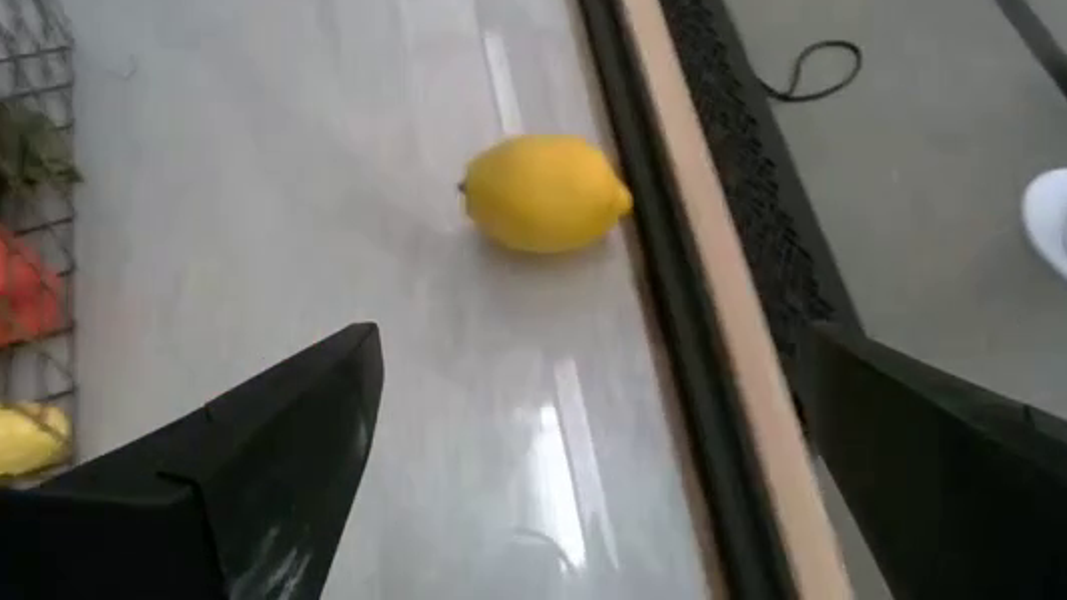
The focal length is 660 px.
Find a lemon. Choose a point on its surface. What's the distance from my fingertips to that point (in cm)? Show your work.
Where the fingertips would meet: at (592, 354), depth ~ 10.9 cm
Lemon: at (546, 195), depth ~ 26.4 cm
Ahead = object depth - fingertip depth = 26.4 - 10.9 = 15.5 cm
Right of the fingertips ~ -0.4 cm
Down from the fingertips ~ -3.8 cm
Straight-line distance = sqrt(ahead**2 + right**2 + down**2) = sqrt(15.5**2 + (-0.4)**2 + (-3.8)**2) = 16.0 cm
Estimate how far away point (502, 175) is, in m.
0.27
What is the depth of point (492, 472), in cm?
25.6
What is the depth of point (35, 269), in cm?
26.5
